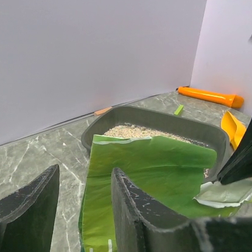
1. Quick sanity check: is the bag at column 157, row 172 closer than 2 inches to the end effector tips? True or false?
false
